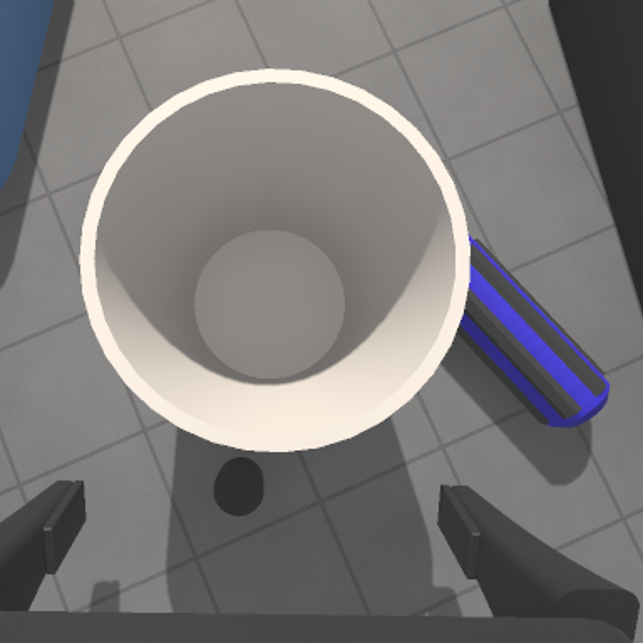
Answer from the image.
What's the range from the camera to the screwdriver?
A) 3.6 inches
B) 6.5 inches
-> B
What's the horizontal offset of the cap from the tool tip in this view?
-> left by 0.3 inches
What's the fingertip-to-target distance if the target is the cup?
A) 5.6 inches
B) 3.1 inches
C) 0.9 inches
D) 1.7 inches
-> B
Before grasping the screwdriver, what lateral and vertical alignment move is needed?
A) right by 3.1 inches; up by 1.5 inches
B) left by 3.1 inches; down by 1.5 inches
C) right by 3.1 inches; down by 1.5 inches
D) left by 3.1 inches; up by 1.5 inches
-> A
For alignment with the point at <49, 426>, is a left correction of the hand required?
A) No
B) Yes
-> B
